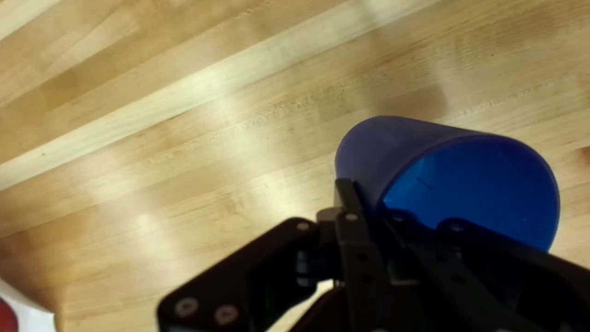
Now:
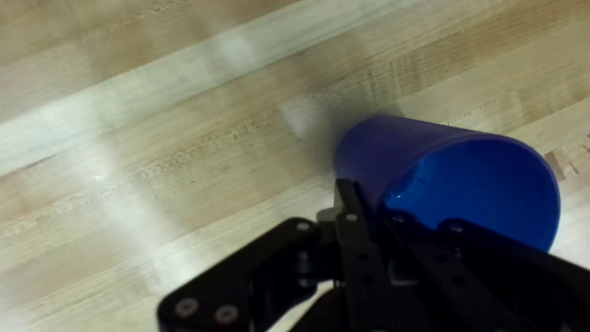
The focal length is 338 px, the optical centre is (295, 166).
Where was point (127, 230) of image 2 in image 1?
[225, 167]
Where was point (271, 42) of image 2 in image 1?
[329, 32]
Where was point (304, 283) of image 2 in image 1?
on the gripper
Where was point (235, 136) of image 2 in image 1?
[298, 106]
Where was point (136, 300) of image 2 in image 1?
[228, 216]
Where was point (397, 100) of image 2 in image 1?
[438, 81]
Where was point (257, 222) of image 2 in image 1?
[312, 173]
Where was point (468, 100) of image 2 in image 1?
[514, 83]
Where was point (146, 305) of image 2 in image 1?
[234, 221]
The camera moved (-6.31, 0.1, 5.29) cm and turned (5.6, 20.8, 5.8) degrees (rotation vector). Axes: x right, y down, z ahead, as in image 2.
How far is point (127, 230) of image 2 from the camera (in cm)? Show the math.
Same point in image 1: (225, 167)
Lens distortion: small
Without the rotation = (225, 167) rotated by (-5.6, -20.8, -5.8) degrees = (81, 219)
Shift in x = 81 − 127 = -46 px
Pixels from centre = 81 − 295 = -214 px
Depth = (focal length × move right − pixels from centre × move ahead) / shift = (338 × (-6.31) − (-214) × 5.29) / (-46) = (-2132.78 − (-1132.06)) / (-46) = -1000.72 / (-46) = 21.8 cm
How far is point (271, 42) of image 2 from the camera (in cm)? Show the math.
Same point in image 1: (329, 32)
Lens distortion: small
Without the rotation = (329, 32) rotated by (-5.6, -20.8, -5.8) degrees = (193, 69)
Shift in x = 193 − 271 = -78 px
Pixels from centre = 193 − 295 = -102 px
Depth = (focal length × move right − pixels from centre × move ahead) / shift = (338 × (-6.31) − (-102) × 5.29) / (-78) = (-2132.78 − (-539.58)) / (-78) = -1593.2 / (-78) = 20.4 cm
